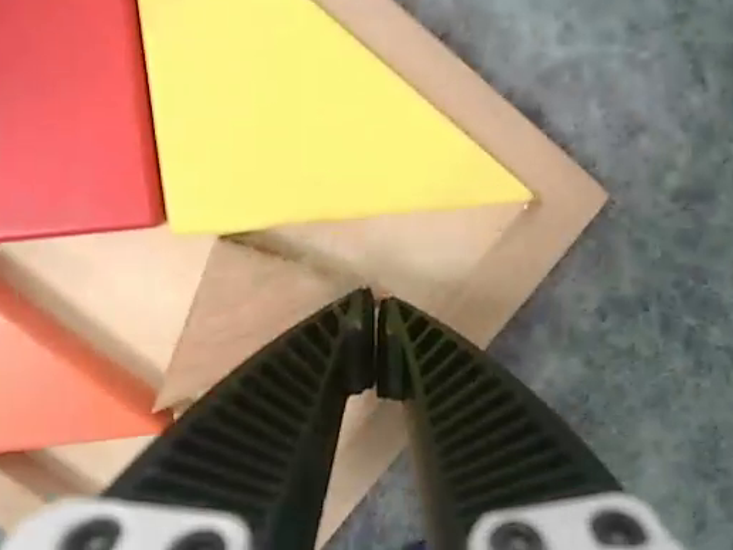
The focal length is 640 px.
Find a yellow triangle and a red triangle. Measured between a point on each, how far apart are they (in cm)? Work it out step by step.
Yellow triangle: at (286, 124), depth ≈ 11.5 cm
Red triangle: at (56, 145), depth ≈ 10.9 cm
Difference across the image ≈ 3.8 cm
Depth difference = 11.5 - 10.9 = 0.6 cm
Distance = √(difference across the image² + depth difference²) = √(3.8² + 0.6²) = 3.8 cm
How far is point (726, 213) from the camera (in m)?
0.138
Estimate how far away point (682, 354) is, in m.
0.140
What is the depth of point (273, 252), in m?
0.125
